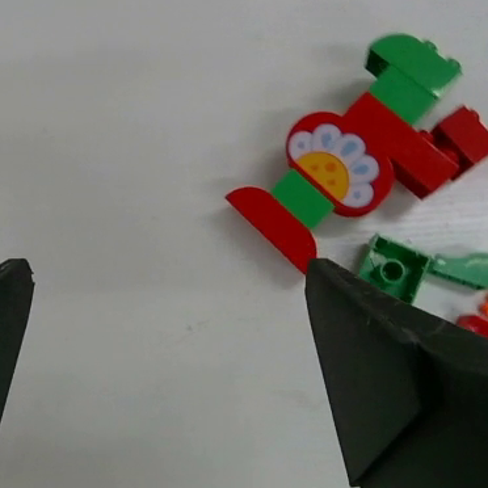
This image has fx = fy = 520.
**If the small green square brick at (293, 192) and the small green lego at (474, 270) were packed into a tray keeping their left-to-right order from the photo, which end would the small green square brick at (293, 192) go in, right or left?**
left

**Which way, left or right in the camera view, would the small green square brick at (293, 192) need to slide to close the horizontal gap with the small green lego at (474, 270)?**
right

**With a dark bar growing down from the image's top, would the small green lego at (474, 270) stay uncovered longer than the small green square brick at (293, 192)?**
yes

